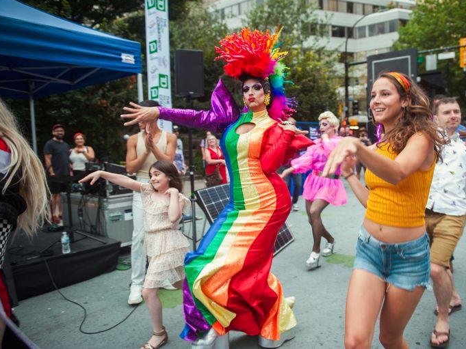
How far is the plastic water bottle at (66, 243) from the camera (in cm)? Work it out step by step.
Opposite edges: (64, 231), (66, 253)
Real size: about 26.3 cm
Size in the image = sqrt((66 - 64)^2 + (253 - 231)^2) = 22 px
Focal length: about 350 px
Distance from the camera = focal length * real size / size in the image = 350 * 26.3 / 22 = 418.4 cm
